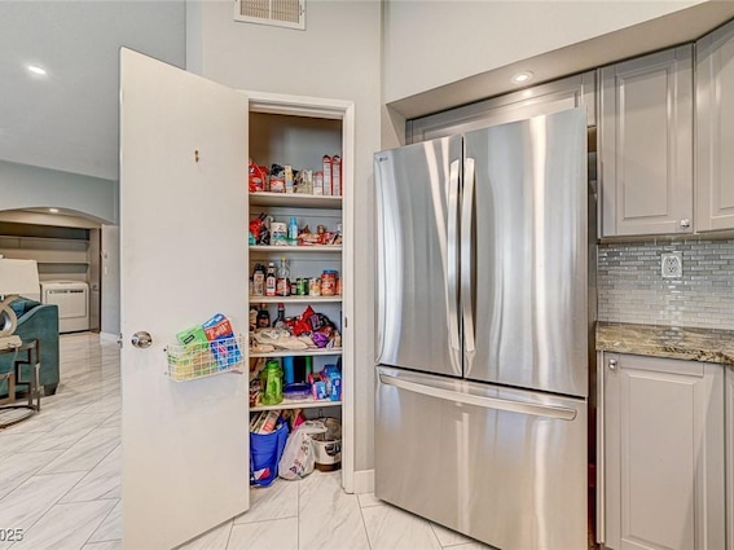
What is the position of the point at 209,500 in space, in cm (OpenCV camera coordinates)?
(-74, 105, 168)

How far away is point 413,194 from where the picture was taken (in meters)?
1.74

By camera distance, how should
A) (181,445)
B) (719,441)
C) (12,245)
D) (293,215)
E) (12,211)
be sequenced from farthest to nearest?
(12,245), (12,211), (293,215), (181,445), (719,441)

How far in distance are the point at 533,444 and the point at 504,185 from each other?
1071 millimetres

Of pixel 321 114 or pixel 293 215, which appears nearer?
pixel 321 114

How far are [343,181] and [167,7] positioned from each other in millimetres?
1601

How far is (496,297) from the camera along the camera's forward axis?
61.0 inches

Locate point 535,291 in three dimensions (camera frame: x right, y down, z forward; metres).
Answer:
(0.68, 0.07, 1.48)

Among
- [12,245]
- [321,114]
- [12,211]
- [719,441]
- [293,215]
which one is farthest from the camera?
[12,245]

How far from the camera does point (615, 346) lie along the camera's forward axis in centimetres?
142

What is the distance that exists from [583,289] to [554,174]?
46 cm

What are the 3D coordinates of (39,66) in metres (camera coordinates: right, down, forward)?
(-2.66, -1.69, 2.91)

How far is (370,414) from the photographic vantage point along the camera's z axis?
6.67 feet

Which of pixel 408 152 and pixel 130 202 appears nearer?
pixel 130 202

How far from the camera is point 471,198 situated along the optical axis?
158cm

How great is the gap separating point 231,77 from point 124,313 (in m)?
1.28

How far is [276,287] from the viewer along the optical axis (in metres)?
2.20

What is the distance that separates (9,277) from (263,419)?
254 cm

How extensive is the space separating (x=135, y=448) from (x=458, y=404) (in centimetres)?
137

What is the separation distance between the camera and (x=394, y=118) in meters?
2.11

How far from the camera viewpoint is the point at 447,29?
1.82 metres

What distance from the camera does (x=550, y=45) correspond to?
155cm

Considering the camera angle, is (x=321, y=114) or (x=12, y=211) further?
(x=12, y=211)
